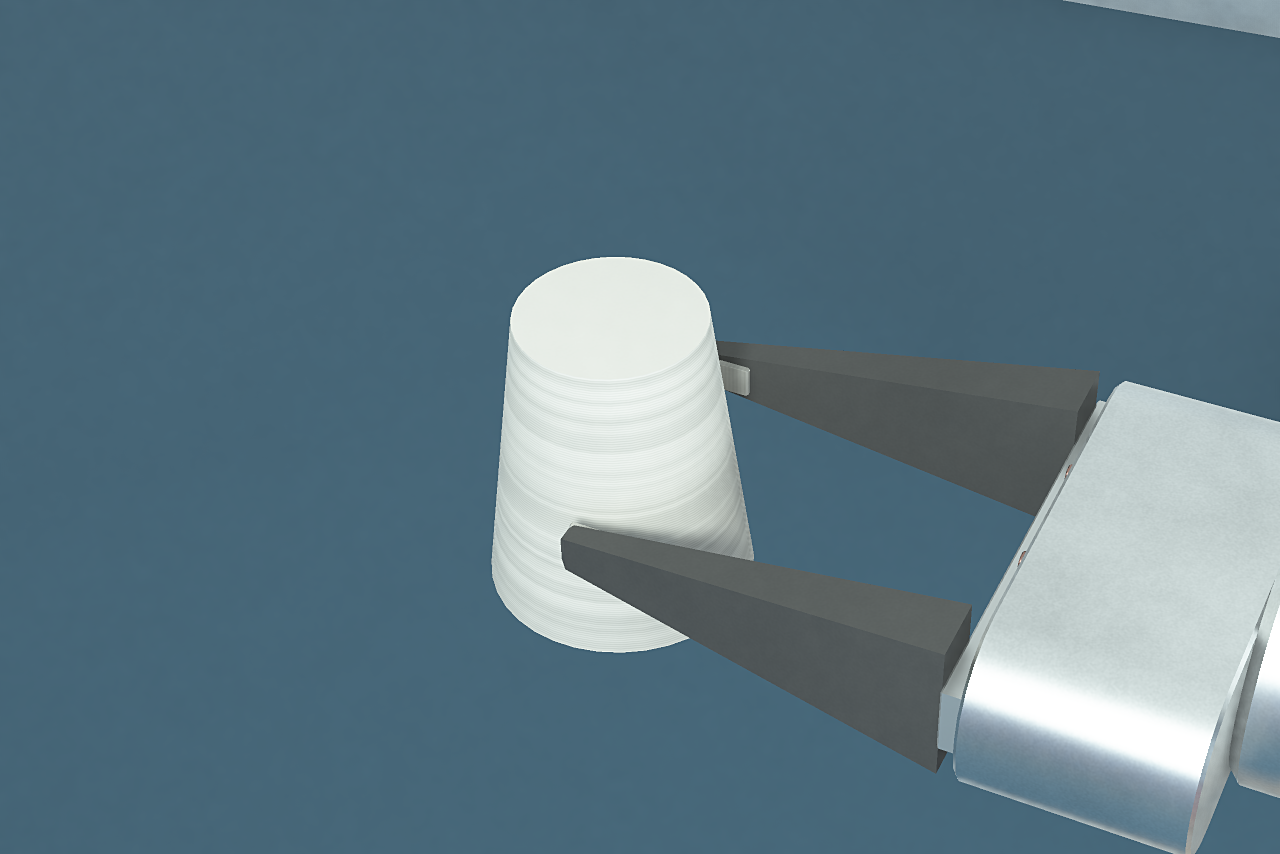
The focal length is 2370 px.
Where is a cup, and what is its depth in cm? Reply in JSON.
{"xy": [610, 442], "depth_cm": 58.5}
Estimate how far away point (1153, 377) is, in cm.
257.8
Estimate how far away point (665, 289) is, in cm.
60.1
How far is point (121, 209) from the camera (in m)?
2.758
